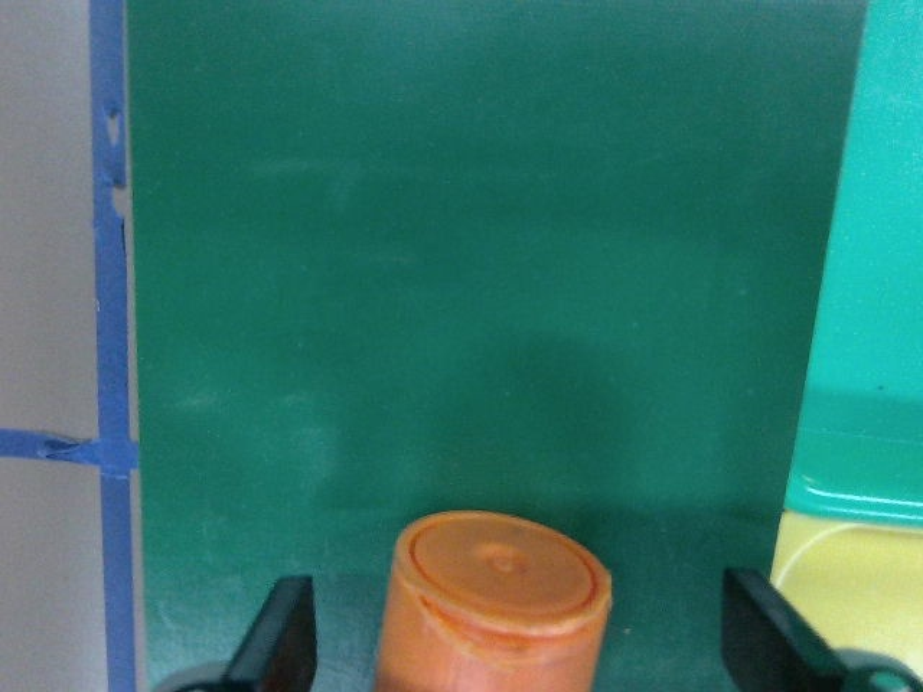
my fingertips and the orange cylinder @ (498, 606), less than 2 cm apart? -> No
